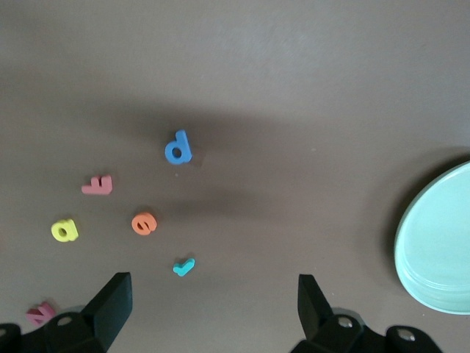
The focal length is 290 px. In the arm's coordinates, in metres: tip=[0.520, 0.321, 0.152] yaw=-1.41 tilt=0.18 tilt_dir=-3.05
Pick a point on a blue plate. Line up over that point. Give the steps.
Blue plate: at (433, 235)
Spot straight below the gripper: (227, 190)
Gap right in the image ≈ 0.239 m
Gap up in the image ≈ -0.056 m
Image right, in the arm's axes = (cos(yaw), sin(yaw)) = (cos(-1.41), sin(-1.41)) = (0.160, -0.987)
Image up, in the arm's axes = (-sin(yaw), cos(yaw)) = (0.987, 0.160)
Move = gap right × image right + gap up × image up = 0.239 × (0.160, -0.987) + (-0.056) × (0.987, 0.160) = (-0.017, -0.245) m
Goal = tip + move = (0.520, 0.321) + (-0.017, -0.245) = (0.503, 0.076) m
Length of the move = √((-0.017)² + (-0.245)²) = 0.246 m
Lined up before moving (within 0.02 m)? 0.246 ≥ 0.02, so no
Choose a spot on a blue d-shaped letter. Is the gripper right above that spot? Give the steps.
Blue d-shaped letter: at (180, 145)
Spot straight below the gripper: (227, 190)
Gap right in the image ≈ -0.047 m
Gap up in the image ≈ 0.052 m
Image right, in the arm's axes = (cos(yaw), sin(yaw)) = (cos(-1.41), sin(-1.41)) = (0.160, -0.987)
Image up, in the arm's axes = (-sin(yaw), cos(yaw)) = (0.987, 0.160)
Move = gap right × image right + gap up × image up = -0.047 × (0.160, -0.987) + 0.052 × (0.987, 0.160) = (0.044, 0.055) m
Goal = tip + move = (0.520, 0.321) + (0.044, 0.055) = (0.564, 0.376) m
Length of the move = √(0.044² + 0.055²) = 0.070 m
Lined up (within 0.02 m)? 0.070 ≥ 0.02, so no
